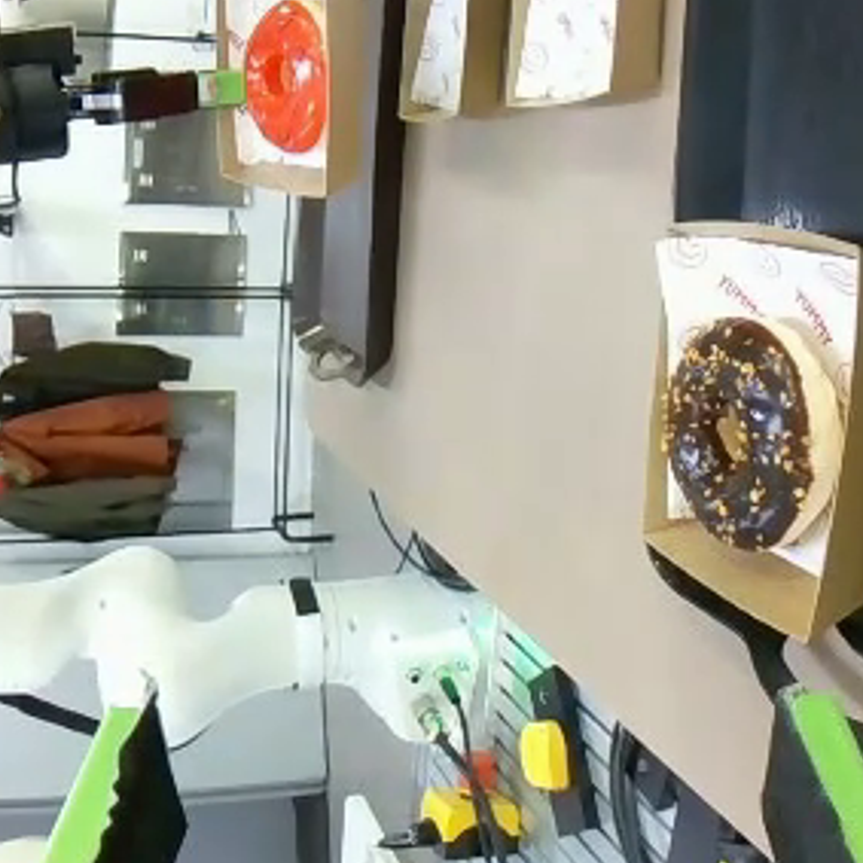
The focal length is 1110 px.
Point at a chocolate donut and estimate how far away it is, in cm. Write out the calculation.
Location: (751, 404)
Edge pixels: (754, 321), (754, 550)
Span in pixels = 550 - 321 = 229 px
True span ≈ 8.9 cm
Depth = focal length × true span / span in pixels = 1110 × 8.9 / 229 = 43.1 cm
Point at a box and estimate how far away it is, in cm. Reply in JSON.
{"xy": [797, 602], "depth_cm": 39.8}
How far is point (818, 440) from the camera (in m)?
0.386
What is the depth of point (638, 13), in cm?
53.3
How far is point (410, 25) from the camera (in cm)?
88.3
